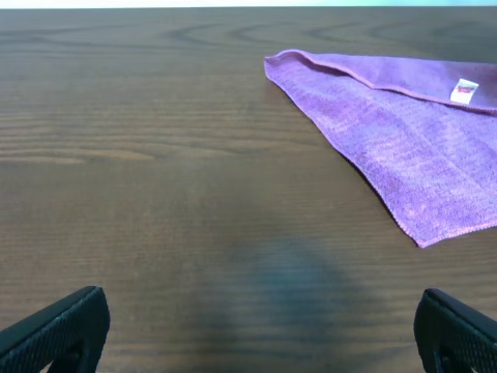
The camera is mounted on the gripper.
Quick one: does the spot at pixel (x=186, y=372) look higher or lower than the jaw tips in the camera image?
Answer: lower
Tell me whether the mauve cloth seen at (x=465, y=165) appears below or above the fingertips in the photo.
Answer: above
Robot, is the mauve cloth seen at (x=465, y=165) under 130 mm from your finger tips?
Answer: no
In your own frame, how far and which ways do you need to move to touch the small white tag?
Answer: 248 mm to the right, 2 mm up, 343 mm forward
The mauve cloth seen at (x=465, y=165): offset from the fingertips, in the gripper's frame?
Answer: 197 mm to the right, 50 mm down, 227 mm forward
